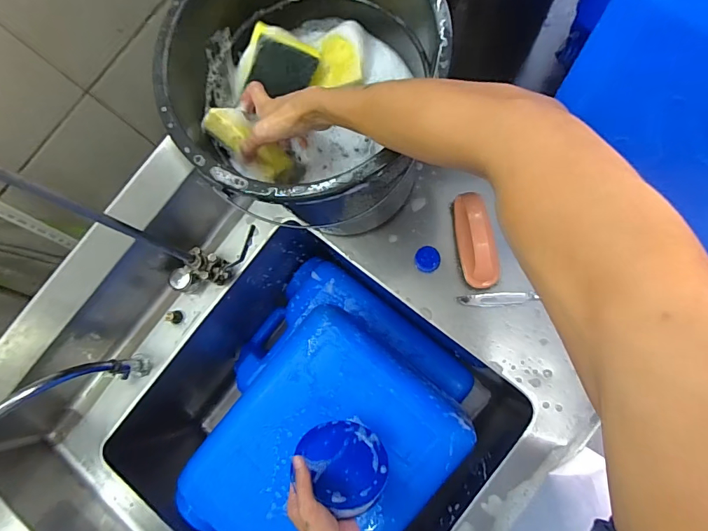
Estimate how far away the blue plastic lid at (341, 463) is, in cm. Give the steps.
Opposite edges: (325, 422), (366, 511)
Physical size ≈ 12.5 cm
Size in pixels = √((366 - 325)² + (511 - 422)²) = 98 px
Focal length ≈ 410 px
Depth = focal length × physical size / size in pixels = 410 × 12.5 / 98 = 52.3 cm
